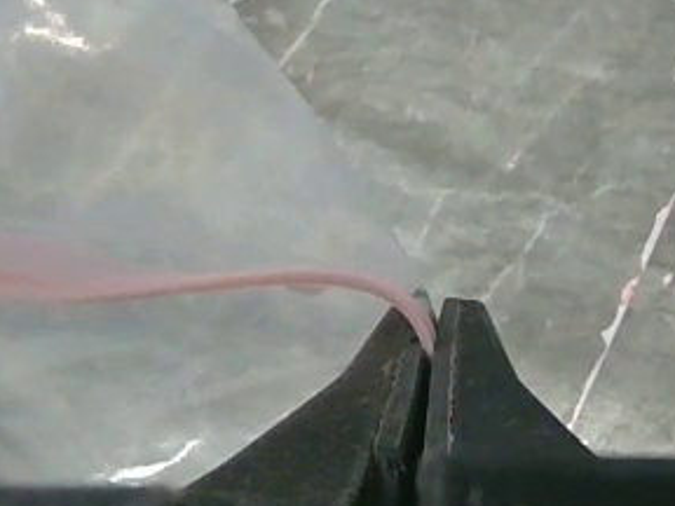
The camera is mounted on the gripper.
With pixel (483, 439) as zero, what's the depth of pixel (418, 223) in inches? 9.3 inches.
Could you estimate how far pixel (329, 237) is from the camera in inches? 13.5 inches.
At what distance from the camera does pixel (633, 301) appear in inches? 11.7 inches.
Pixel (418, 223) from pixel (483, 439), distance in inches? 9.4 inches.
